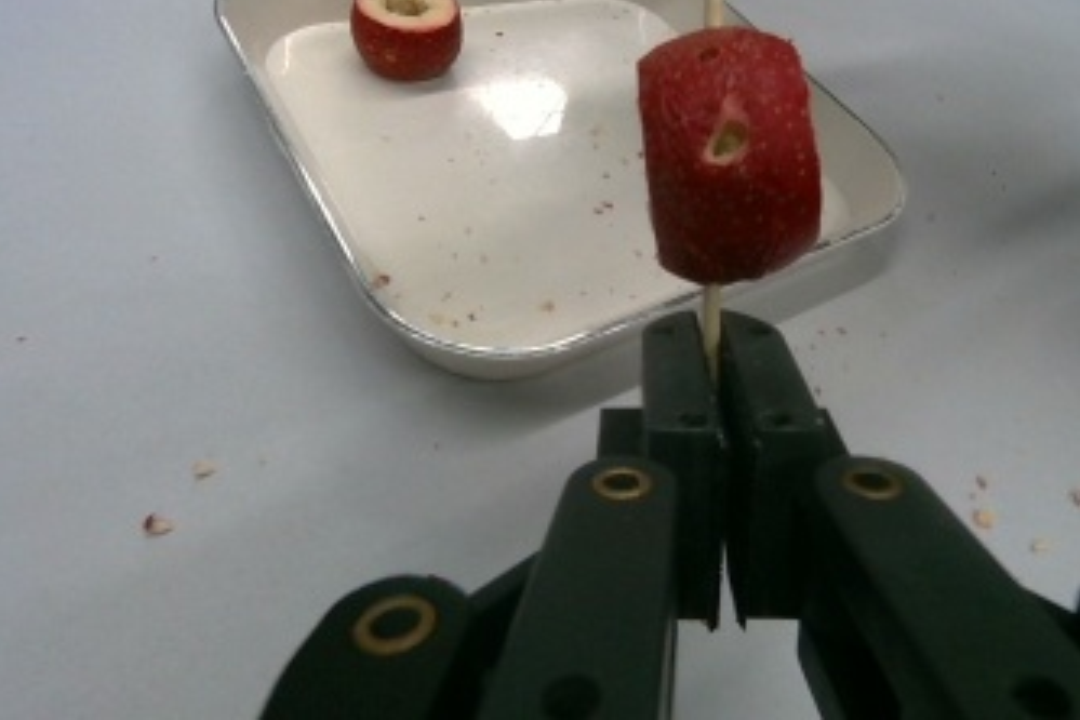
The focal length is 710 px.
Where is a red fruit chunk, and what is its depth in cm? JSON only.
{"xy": [734, 183], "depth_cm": 7.2}
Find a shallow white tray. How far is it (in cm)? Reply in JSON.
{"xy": [471, 180], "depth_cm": 17.9}
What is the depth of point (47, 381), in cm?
12.7
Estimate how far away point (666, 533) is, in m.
0.063
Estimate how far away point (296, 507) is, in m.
0.123
